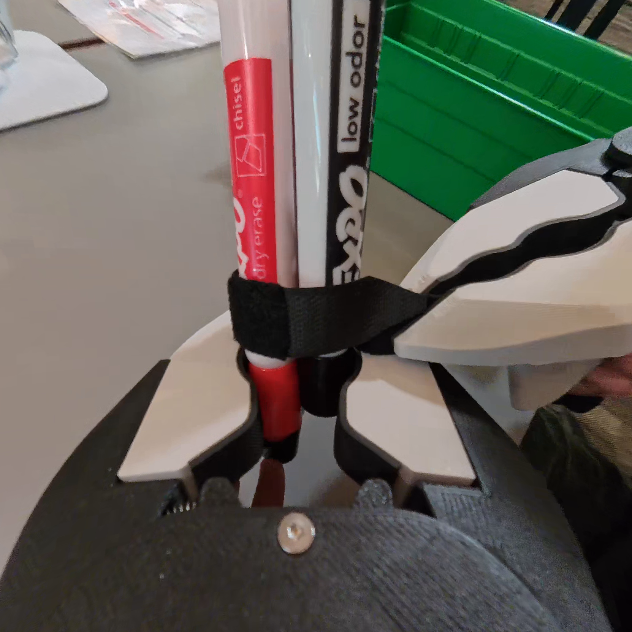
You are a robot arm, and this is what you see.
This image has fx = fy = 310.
Q1. Kindly provide the distance between the spot at pixel <140, 430> and the black strap seen at <292, 317>. In centimetres, please. Number only.
A1. 4.4

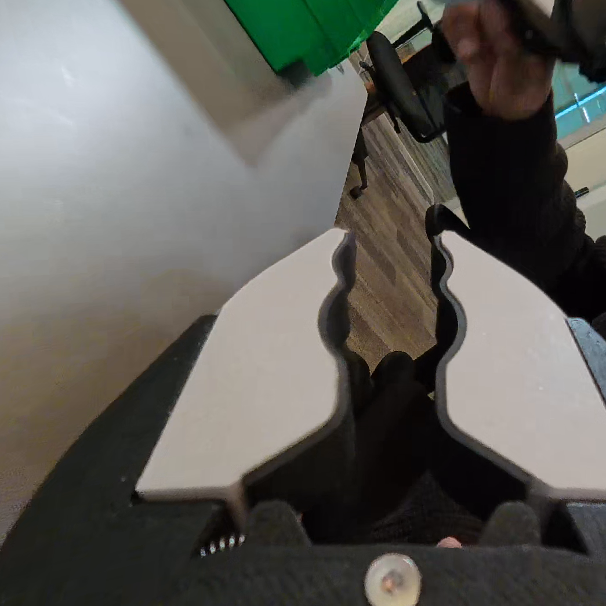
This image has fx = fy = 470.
Q2. Kindly provide the distance between the black sleeve seen at <512, 192> and the spot at pixel <55, 75>. In centimetres, please. Number only.
A2. 31.8

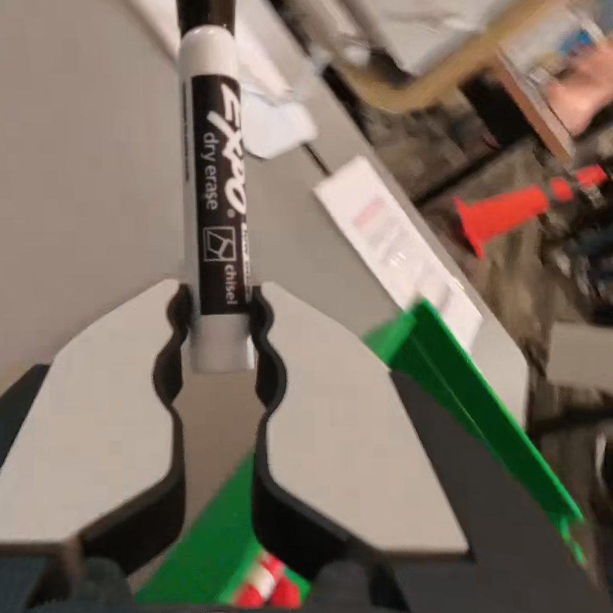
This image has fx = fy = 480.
Q3. Kindly provide the distance between the green bin seen at <473, 411> and the white sheet seen at <392, 232>. In centimetres, please. Number only.
A3. 30.8

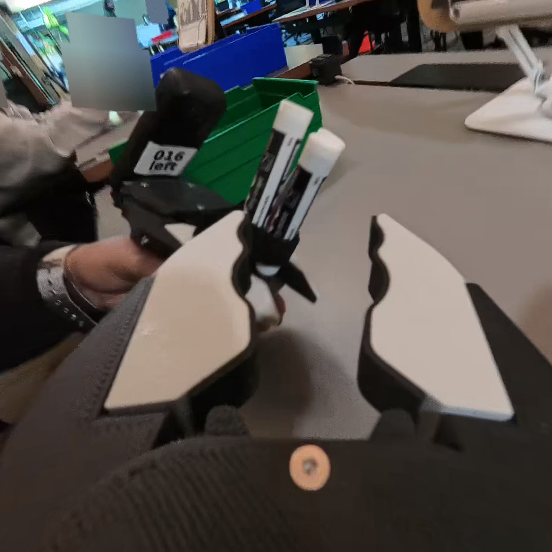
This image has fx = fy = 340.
Q4. Kindly provide the distance between the grey table seen at <519, 246> and the blue bin seen at <223, 59>. In centimetres, please. Number only.
A4. 80.9

